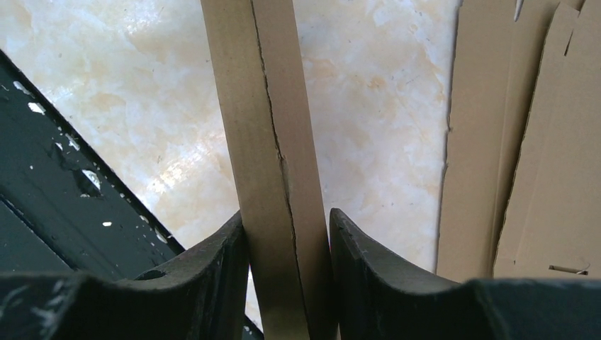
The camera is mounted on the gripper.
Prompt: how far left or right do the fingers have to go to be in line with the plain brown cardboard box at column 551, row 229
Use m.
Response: I'd say 0.246 m to the right.

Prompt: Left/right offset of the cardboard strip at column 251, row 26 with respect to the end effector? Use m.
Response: 0.012 m to the left, more or less.

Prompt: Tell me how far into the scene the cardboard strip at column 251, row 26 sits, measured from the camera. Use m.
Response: I'd say 0.098 m.

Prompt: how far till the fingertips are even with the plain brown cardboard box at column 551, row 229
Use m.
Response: Around 0.065 m forward.

